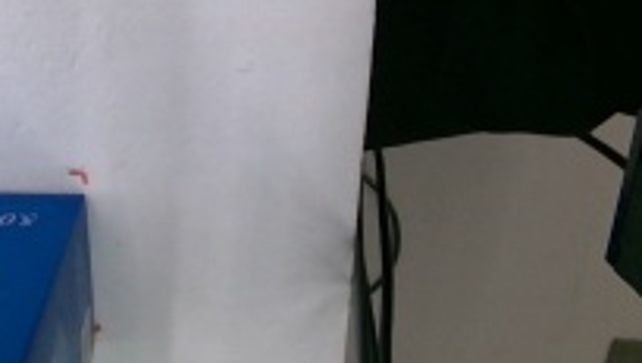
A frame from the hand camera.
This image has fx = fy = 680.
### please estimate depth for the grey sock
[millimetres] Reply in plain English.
I don't see a grey sock.

### Could you estimate how far point 104,142 is from the camera? [millimetres] Reply in plain English.
The camera is 323 mm from point 104,142.

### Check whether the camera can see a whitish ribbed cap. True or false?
False.

### What's the range from the camera to the box? [millimetres] Reply in plain English.
That's 244 mm.

### Depth reading at point 446,258? [millimetres] Reply in plain English.
1037 mm, roughly.

